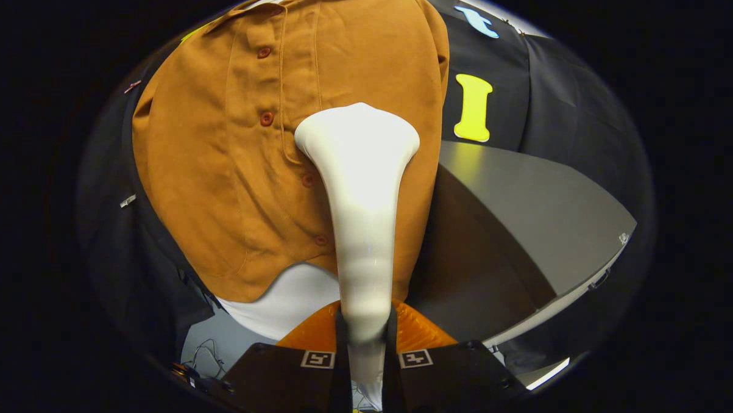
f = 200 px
### I'd like the distance from the camera to the button placket at pixel (266, 118). In m, please. Roughly is fine. Answer in a sentence.
The distance from the camera to the button placket at pixel (266, 118) is 0.15 m.

### I'd like the distance from the camera to the garment steamer at pixel (358, 191). In m, please. Roughly is fine. Answer in a sentence.
The distance from the camera to the garment steamer at pixel (358, 191) is 0.11 m.

### I'd like the distance from the camera to the grey counter at pixel (534, 209). In m, please. Roughly is fine. Answer in a sentence.
The distance from the camera to the grey counter at pixel (534, 209) is 0.11 m.

### I'd like the distance from the camera to the brown shirt at pixel (217, 160). In m, please. Roughly is fine. Answer in a sentence.
The distance from the camera to the brown shirt at pixel (217, 160) is 0.16 m.

### I'd like the distance from the camera to point (248, 195). In m, please. Roughly is fine. Answer in a sentence.
The distance from the camera to point (248, 195) is 0.18 m.

### I'd like the distance from the camera to point (372, 164). In m, please. Roughly is fine. Answer in a sentence.
The distance from the camera to point (372, 164) is 0.12 m.

